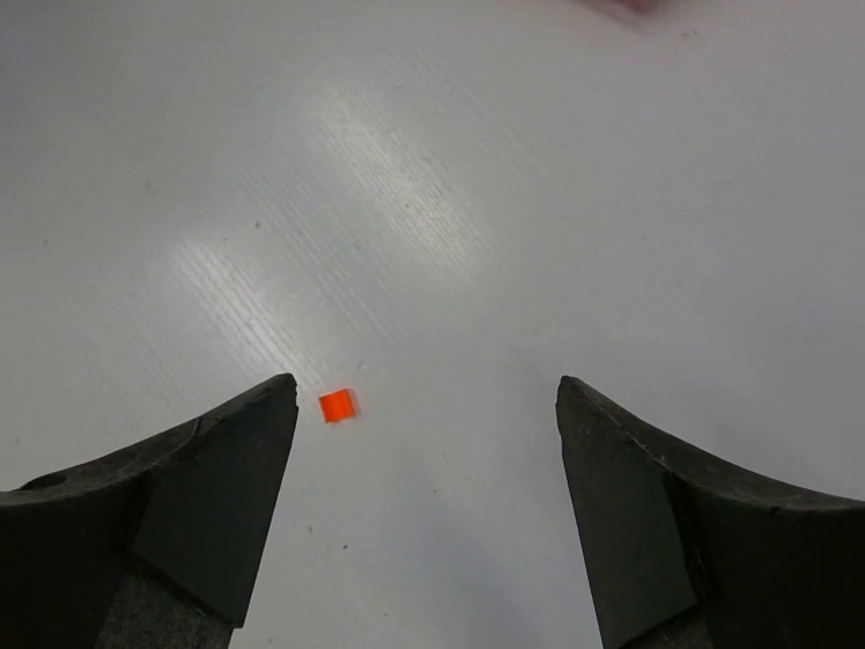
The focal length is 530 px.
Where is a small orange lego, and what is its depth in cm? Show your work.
Pixel: (338, 404)
Endpoints: (321, 411), (353, 400)
Apparent size = √((353 - 321)² + (411 - 400)²) = 34 px
Actual size ≈ 2.0 cm
Distance from the camera = focal length × actual size / apparent size = 530 × 2.0 / 34 = 31.2 cm
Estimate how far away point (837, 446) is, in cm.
28.7
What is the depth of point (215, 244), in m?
0.326
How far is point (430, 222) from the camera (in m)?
0.316
